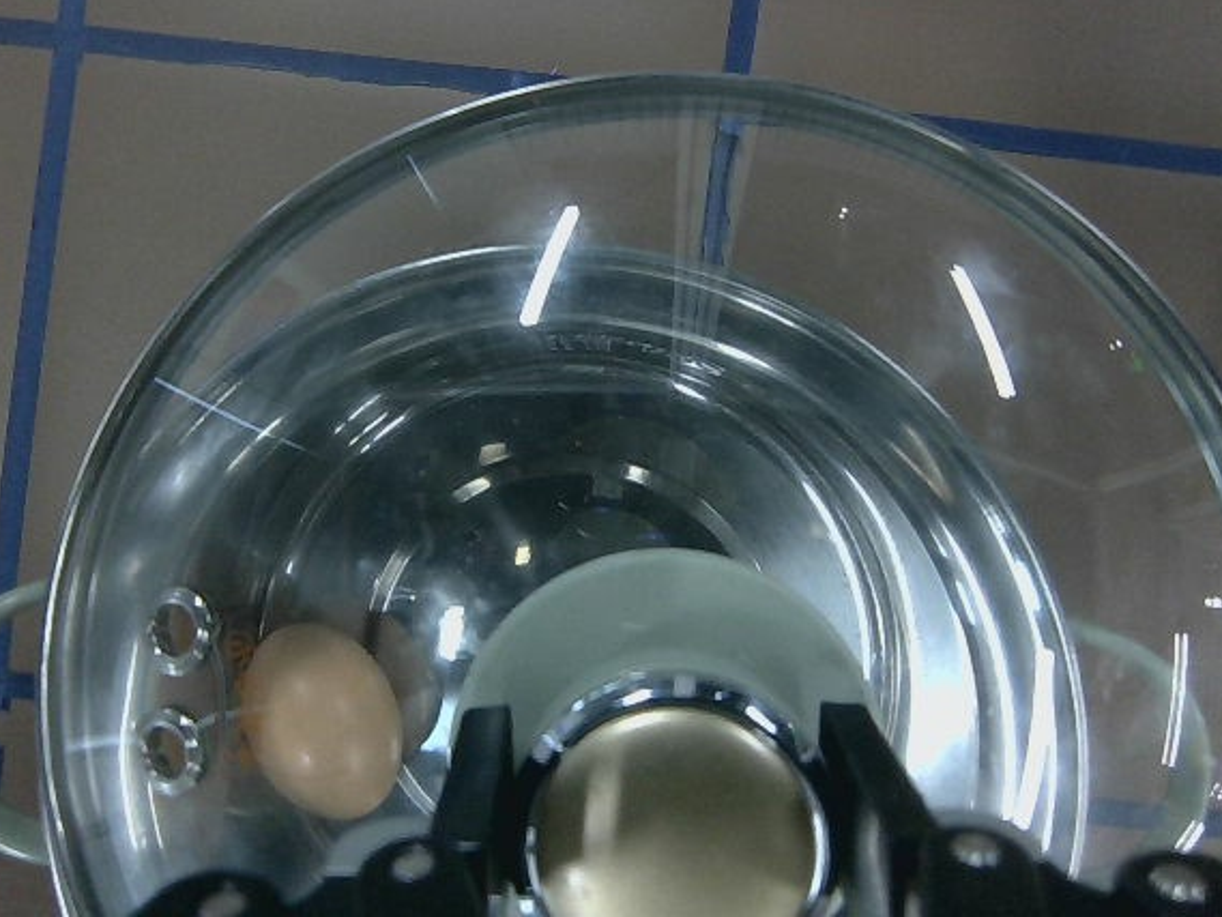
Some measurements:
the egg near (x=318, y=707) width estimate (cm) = 3
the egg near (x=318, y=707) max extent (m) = 0.05
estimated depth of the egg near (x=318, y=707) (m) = 0.23
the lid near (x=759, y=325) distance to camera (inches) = 9
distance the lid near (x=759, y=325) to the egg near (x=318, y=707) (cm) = 13
